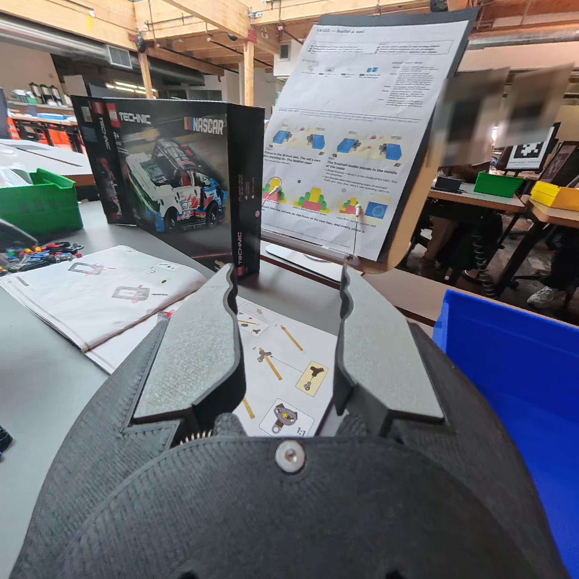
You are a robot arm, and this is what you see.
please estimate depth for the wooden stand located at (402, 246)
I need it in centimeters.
38.9 cm.
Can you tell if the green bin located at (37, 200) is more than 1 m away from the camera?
Nope.
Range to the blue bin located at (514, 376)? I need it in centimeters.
27.5 cm.
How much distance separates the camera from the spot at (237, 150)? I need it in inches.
13.3 in.
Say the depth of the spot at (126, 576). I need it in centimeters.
3.6 cm.
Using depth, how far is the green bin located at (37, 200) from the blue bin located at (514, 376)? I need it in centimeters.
84.4 cm.
